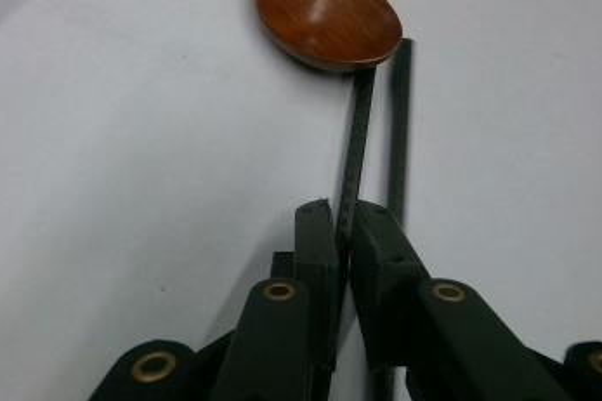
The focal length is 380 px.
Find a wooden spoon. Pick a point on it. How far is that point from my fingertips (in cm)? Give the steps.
Where the fingertips would meet: pixel (339, 233), depth ≈ 11.4 cm
Wooden spoon: pixel (339, 33), depth ≈ 13.6 cm
Forward = object depth − fingertip depth = 13.6 − 11.4 = 2.2 cm
Right of the fingertips ≈ 0.2 cm
Down from the fingertips ≈ -7.1 cm
Distance = √(forward² + right² + down²) = √(2.2² + 0.2² + (-7.1)²) = 7.4 cm
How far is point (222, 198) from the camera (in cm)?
12.0
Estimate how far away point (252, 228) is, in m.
0.117
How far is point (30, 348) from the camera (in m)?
0.099
